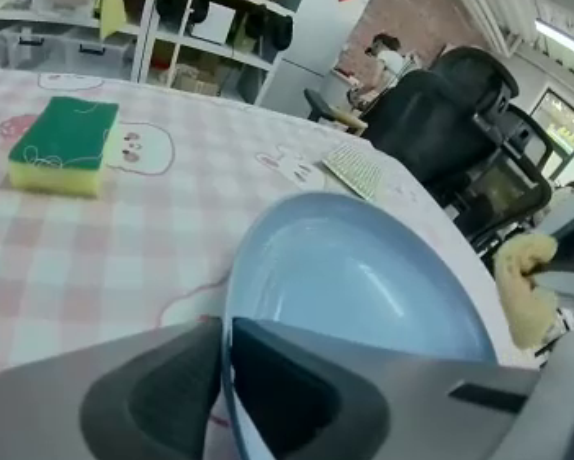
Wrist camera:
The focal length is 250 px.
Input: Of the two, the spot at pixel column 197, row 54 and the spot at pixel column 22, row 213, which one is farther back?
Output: spot at pixel column 197, row 54
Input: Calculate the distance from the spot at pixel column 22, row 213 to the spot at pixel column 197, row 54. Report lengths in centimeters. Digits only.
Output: 219.3
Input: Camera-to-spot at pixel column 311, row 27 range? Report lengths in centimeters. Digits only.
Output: 149.6
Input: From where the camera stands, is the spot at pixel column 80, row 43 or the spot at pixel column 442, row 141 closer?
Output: spot at pixel column 442, row 141
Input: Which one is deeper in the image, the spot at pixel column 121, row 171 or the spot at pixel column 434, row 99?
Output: spot at pixel column 434, row 99
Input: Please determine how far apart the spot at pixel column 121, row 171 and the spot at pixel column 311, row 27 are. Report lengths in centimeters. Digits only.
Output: 200.3
